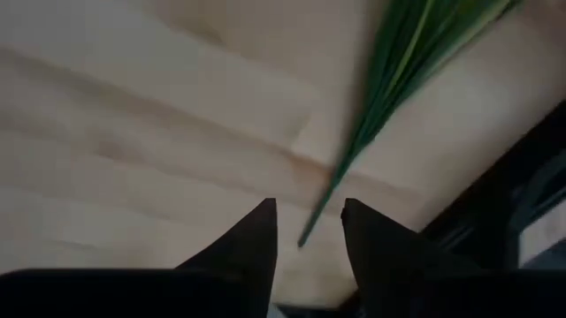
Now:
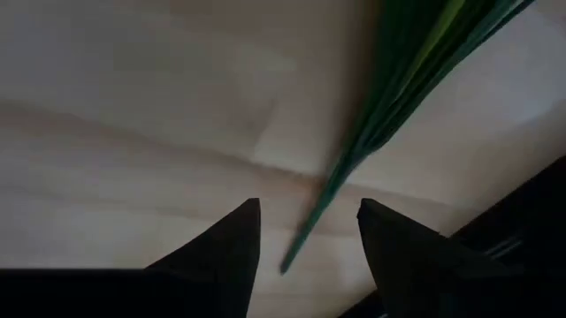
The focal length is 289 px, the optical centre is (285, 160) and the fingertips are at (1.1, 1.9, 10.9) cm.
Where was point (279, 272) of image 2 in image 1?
[297, 247]
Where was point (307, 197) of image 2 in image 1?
[322, 182]
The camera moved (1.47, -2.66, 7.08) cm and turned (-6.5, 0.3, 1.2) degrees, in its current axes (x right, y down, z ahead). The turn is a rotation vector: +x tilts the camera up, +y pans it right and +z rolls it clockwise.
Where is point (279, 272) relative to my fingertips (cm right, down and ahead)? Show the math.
Match in image 1: (297, 247)
Lens distortion: small
Without the rotation = (297, 247) rotated by (6.5, -0.3, -1.2) degrees = (297, 212)
Parallax in y = 212 - 272 = -60 px
Pixels from centre = 212 - 160 = 52 px
Depth = (focal length · move down - pixels from centre · move ahead) / parallax = (289 · (-2.66) - 52 · 7.08) / (-60) = (-768.74 - 368.16) / (-60) = -1136.9 / (-60) = 18.9 cm
Right of the camera = (x - centre x) · depth / focal length = (279 - 285) · 18.9 / 289 = -0.4 cm
Down from the camera = (y - centre y) · depth / focal length = (272 - 160) · 18.9 / 289 = 7.3 cm
From the fingertips = (right, down, depth) - fingertips = (-0.4, 7.3, 18.9) - (1.1, 1.9, 10.9) = (-1.5, 5.4, 8.0) cm
Between the fingers? no
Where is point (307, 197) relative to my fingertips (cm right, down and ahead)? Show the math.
Match in image 1: (322, 182)
Lens distortion: small
Without the rotation = (322, 182) rotated by (6.5, -0.3, -1.2) degrees = (320, 148)
Parallax in y = 148 - 197 = -49 px
Pixels from centre = 148 - 160 = -12 px
Depth = (focal length · move down - pixels from centre · move ahead) / parallax = (289 · (-2.66) - (-12) · 7.08) / (-49) = (-768.74 - (-84.96)) / (-49) = -683.78 / (-49) = 14.0 cm
Right of the camera = (x - centre x) · depth / focal length = (307 - 285) · 14.0 / 289 = 1.1 cm
Down from the camera = (y - centre y) · depth / focal length = (197 - 160) · 14.0 / 289 = 1.8 cm
From the fingertips = (right, down, depth) - fingertips = (1.1, 1.8, 14.0) - (1.1, 1.9, 10.9) = (0.0, -0.1, 3.1) cm
Between the fingers? no
